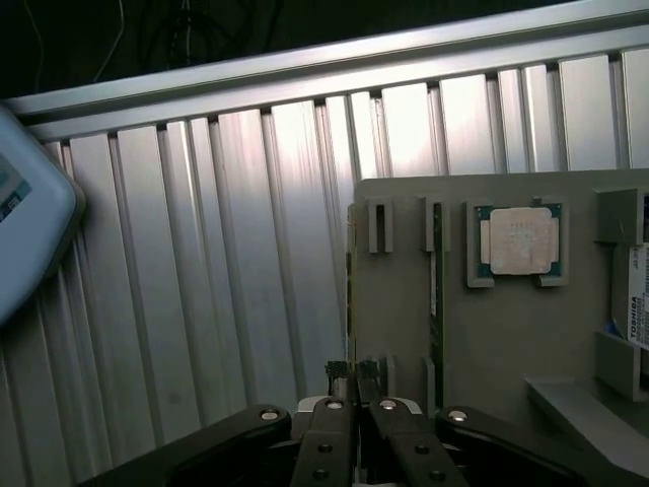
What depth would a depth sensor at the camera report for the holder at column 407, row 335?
~28.0 cm
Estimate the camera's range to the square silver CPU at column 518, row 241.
~25.5 cm
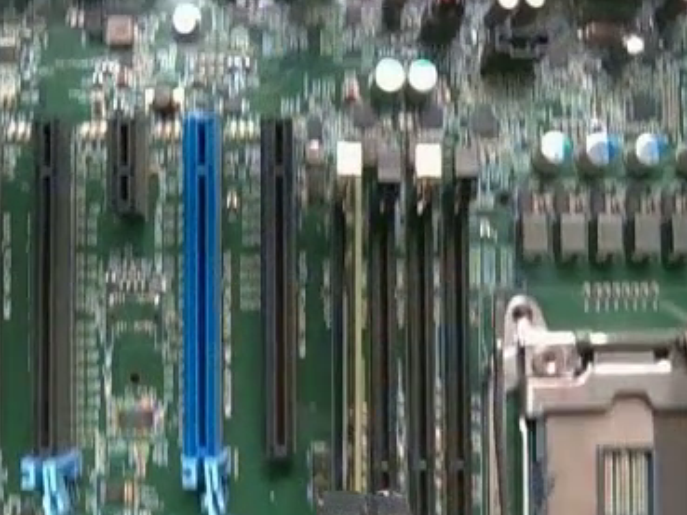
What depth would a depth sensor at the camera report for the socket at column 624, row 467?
~20.1 cm
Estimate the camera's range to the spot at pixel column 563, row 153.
~20.2 cm
